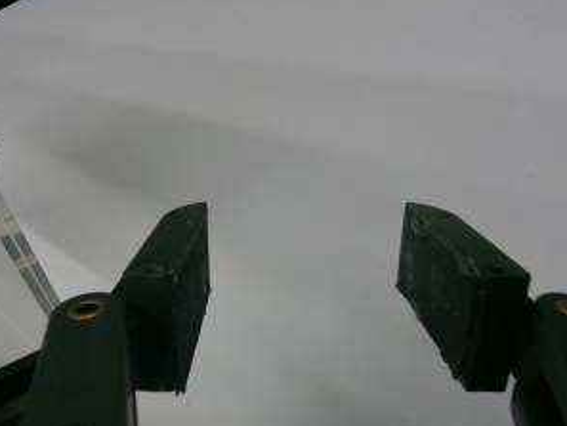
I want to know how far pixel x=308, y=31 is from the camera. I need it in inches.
Approximately 12.9in.

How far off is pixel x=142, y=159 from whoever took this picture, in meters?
0.253m, roughly.

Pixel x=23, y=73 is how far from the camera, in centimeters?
That's 39.1cm.

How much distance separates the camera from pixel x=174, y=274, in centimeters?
Roughly 7.3cm.

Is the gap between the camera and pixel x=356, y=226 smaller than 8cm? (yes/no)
no

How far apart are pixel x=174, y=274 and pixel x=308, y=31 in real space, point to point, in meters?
The distance is about 0.300m.

